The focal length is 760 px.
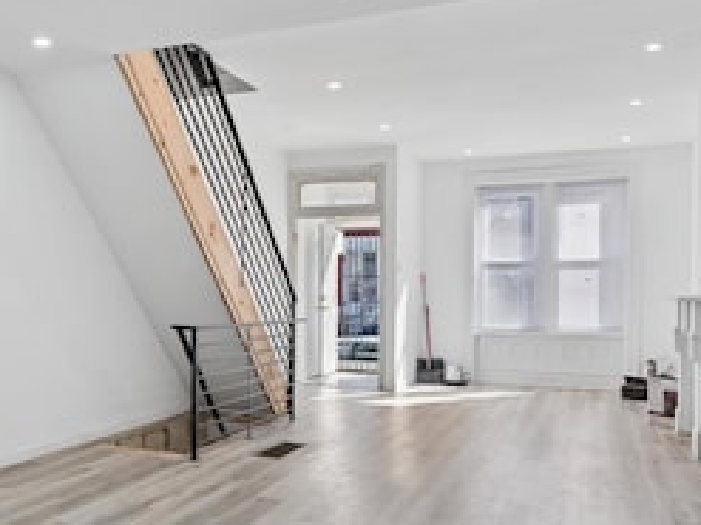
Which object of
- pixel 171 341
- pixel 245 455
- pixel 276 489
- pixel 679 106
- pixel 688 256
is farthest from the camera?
pixel 688 256

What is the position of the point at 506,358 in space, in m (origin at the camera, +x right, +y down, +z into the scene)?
(1.78, 1.23, 10.26)

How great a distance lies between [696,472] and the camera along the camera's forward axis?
5.53 meters

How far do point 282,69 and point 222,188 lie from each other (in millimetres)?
1017

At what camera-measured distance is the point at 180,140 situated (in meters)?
5.29

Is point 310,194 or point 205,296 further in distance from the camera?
point 310,194

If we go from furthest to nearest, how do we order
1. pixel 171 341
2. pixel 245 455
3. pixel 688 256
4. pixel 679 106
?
pixel 688 256 > pixel 679 106 > pixel 171 341 > pixel 245 455

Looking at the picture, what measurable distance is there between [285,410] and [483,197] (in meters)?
4.57

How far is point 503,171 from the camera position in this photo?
33.9ft

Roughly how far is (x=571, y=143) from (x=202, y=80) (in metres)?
5.14

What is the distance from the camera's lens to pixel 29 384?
4.84 metres

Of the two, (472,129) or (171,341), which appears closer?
(171,341)

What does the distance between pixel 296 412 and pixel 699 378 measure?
10.7 feet

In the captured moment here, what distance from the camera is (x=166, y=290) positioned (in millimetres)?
6170

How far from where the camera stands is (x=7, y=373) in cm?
462

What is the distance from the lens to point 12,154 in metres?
4.79

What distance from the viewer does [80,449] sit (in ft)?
17.0

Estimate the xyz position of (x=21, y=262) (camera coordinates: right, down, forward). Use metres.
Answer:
(-2.27, 0.00, 4.84)

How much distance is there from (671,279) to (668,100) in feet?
9.57

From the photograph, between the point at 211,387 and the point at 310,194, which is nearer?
the point at 211,387

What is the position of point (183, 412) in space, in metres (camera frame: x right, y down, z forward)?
(-1.59, 1.41, 6.87)

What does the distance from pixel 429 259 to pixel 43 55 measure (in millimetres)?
6771

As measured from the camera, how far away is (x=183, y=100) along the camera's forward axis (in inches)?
222
